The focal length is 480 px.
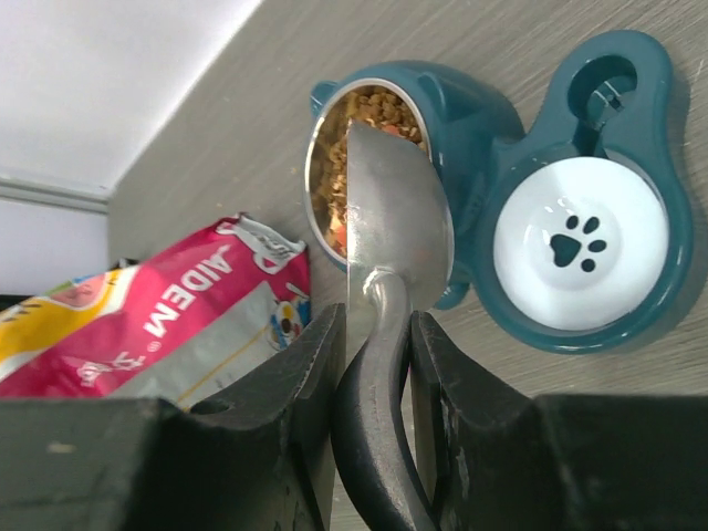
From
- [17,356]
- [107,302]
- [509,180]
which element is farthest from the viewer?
[107,302]

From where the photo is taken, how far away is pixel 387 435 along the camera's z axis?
0.330ft

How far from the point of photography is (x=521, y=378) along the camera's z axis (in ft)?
0.924

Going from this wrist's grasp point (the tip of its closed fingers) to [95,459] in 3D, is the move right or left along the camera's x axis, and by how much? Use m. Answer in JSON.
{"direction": "left", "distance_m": 0.024}

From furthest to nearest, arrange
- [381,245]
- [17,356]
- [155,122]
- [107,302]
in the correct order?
[155,122] → [107,302] → [17,356] → [381,245]

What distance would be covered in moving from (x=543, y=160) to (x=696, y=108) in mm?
76

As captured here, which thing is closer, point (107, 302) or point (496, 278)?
point (496, 278)

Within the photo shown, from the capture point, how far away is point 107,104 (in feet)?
2.336

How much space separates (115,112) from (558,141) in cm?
68.9

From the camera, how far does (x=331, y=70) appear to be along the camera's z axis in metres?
0.448

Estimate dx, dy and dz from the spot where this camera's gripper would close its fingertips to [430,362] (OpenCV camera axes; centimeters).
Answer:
(1.0, 0.3, -5.0)

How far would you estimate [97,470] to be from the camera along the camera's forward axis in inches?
1.28

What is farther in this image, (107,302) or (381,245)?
(107,302)

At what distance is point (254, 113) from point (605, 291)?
43.0cm

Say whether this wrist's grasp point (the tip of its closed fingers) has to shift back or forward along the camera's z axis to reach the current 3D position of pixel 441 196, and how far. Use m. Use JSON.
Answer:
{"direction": "forward", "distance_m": 0.028}

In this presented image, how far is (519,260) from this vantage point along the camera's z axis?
26.6cm

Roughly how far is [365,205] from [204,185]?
19.58 inches

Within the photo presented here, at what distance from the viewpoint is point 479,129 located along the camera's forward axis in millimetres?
267

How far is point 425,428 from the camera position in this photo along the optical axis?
3.78 inches

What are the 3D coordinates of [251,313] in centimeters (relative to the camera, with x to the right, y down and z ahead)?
(-7.5, 3.5, 35.7)

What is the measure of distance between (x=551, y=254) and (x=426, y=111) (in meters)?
0.106

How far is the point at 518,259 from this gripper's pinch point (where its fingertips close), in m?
0.148

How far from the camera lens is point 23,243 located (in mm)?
843

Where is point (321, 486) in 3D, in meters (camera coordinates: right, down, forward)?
(-0.007, 0.046, 0.100)

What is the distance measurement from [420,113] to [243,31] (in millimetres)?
409

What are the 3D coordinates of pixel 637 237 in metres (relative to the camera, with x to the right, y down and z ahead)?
(0.138, -0.014, 0.222)

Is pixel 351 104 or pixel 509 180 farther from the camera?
pixel 351 104
